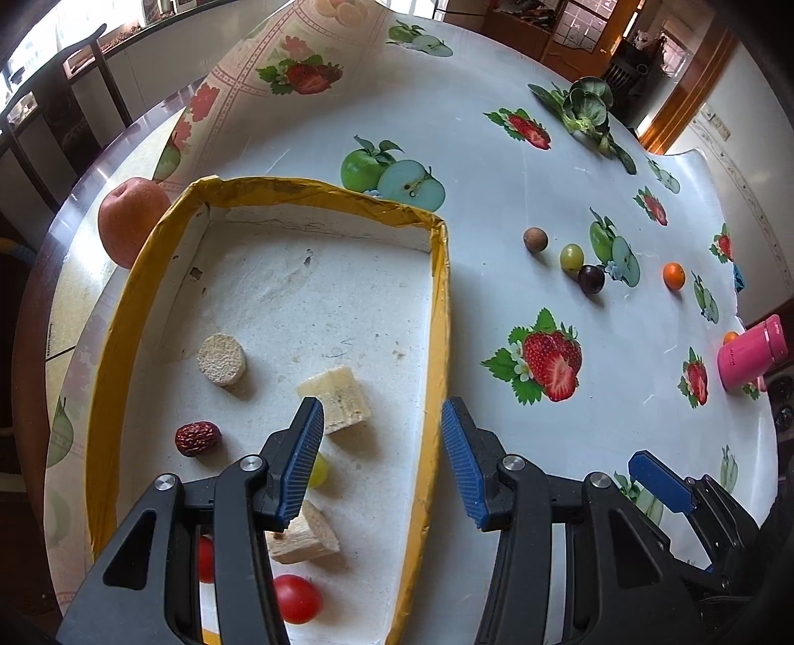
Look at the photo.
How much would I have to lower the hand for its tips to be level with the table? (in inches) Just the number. 2
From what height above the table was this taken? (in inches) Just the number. 7
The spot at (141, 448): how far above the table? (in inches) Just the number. 0
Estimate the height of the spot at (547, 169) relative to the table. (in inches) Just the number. 1
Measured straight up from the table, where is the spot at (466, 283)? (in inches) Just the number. 0
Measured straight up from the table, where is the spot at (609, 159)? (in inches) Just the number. 1
